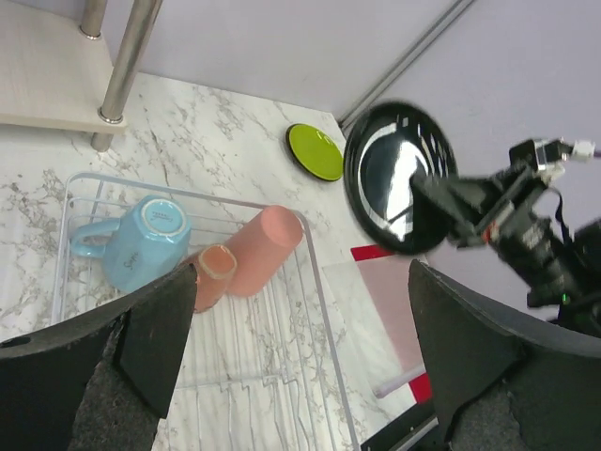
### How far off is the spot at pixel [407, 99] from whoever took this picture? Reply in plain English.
Estimated at 35 in.

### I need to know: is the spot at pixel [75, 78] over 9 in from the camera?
yes

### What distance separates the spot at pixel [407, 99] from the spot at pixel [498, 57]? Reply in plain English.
Approximately 8 in.

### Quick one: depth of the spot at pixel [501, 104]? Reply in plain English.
The depth is 30 in.

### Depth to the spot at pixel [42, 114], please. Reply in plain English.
17 in, roughly.

